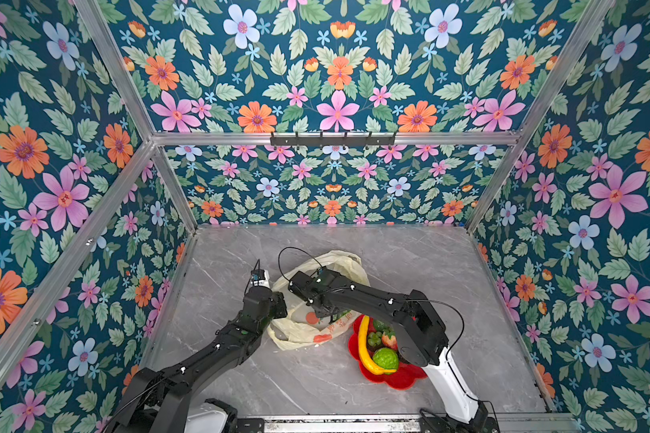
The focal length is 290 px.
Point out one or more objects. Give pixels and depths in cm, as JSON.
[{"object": "yellow fake banana", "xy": [369, 362], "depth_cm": 81.9}, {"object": "cream plastic fruit-print bag", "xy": [301, 328], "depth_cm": 88.0}, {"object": "red flower-shaped plastic bowl", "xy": [406, 375], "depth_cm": 82.7}, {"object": "black hook rail", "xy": [321, 141], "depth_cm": 93.9}, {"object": "aluminium base rail", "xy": [364, 431], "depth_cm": 76.8}]
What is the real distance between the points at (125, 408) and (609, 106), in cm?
115.1
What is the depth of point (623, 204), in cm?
65.6
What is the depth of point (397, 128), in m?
0.945
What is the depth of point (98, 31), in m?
0.714
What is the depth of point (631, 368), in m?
0.642
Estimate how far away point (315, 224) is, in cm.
126.1
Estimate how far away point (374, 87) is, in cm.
84.0
